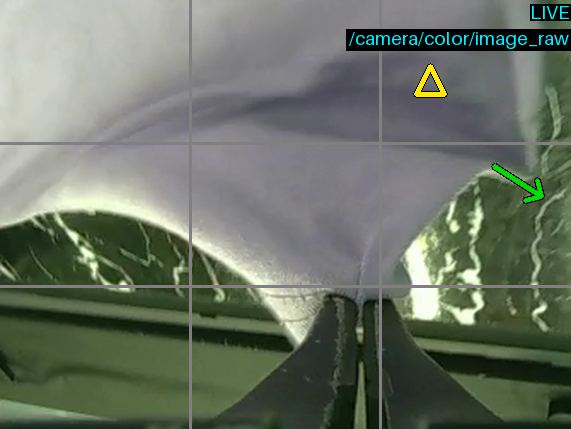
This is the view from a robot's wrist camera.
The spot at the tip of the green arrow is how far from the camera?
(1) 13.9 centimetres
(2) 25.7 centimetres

2

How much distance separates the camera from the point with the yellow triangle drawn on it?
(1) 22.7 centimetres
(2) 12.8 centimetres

1

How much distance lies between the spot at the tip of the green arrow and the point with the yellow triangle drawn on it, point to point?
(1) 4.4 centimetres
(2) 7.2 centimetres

2

